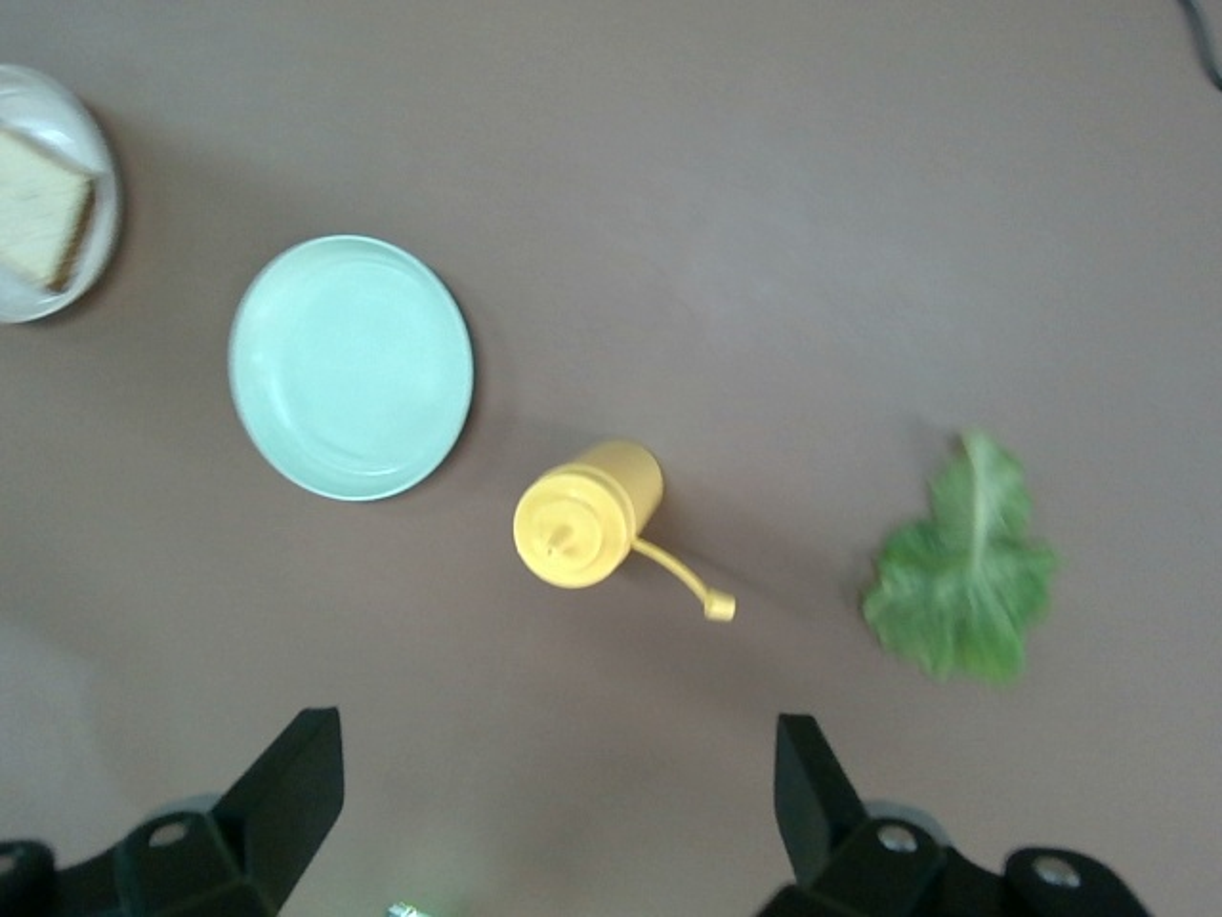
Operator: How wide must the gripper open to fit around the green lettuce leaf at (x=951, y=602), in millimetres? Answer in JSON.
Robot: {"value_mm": 106}
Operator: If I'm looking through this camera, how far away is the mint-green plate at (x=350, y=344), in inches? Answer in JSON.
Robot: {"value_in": 22.5}
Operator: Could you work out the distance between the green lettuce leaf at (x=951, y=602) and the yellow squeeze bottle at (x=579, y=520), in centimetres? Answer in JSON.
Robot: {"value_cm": 28.0}
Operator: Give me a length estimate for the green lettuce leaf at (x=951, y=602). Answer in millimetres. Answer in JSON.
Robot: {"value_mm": 159}
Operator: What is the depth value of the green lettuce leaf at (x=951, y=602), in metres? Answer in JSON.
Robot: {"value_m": 0.498}
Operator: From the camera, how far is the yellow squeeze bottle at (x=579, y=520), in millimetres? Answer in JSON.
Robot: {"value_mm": 382}
